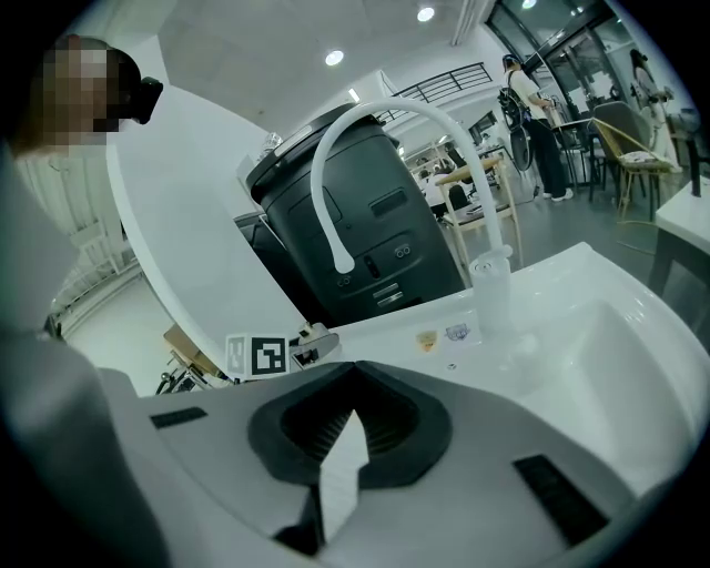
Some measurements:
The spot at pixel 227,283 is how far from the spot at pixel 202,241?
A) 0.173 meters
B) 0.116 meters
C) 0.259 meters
B) 0.116 meters
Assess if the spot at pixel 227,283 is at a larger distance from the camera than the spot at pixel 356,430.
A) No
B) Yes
B) Yes
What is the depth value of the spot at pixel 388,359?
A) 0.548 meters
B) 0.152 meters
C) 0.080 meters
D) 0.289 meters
D) 0.289 meters
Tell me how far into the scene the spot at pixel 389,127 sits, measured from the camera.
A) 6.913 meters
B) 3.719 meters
B) 3.719 meters
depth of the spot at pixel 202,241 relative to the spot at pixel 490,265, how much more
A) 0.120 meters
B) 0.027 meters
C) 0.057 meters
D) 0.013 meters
A) 0.120 meters
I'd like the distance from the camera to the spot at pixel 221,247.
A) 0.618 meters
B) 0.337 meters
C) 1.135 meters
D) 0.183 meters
B) 0.337 meters
